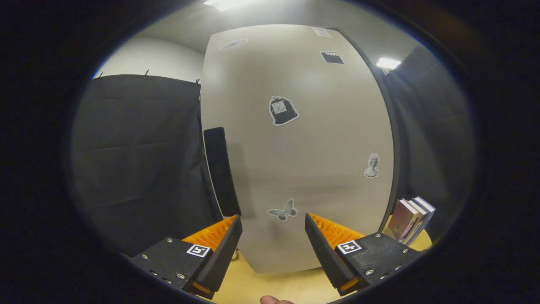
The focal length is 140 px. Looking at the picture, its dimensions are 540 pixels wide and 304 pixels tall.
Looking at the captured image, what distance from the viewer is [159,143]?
2.134ft

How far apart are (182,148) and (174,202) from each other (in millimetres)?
419

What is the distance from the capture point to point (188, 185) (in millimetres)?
796

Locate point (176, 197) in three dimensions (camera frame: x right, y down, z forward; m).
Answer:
(-0.626, 0.293, 0.692)

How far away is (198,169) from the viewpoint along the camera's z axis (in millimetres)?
907

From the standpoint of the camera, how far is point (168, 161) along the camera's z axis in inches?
27.48

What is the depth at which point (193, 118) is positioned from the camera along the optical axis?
0.936 metres

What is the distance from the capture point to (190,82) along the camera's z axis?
0.905 m

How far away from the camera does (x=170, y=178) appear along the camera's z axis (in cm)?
68.6

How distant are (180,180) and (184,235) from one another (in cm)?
43.9

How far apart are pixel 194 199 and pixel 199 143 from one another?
492mm

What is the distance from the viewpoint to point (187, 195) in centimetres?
77.0

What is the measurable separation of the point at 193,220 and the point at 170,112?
0.885 m

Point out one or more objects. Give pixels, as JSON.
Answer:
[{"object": "long dark handle", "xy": [221, 171]}, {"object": "light wooden tabletop", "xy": [278, 283]}, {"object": "pale grey cabinet door", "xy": [304, 139]}, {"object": "butterfly", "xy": [283, 213]}]

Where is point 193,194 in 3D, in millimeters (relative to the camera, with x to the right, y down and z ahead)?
(-564, 289, 808)
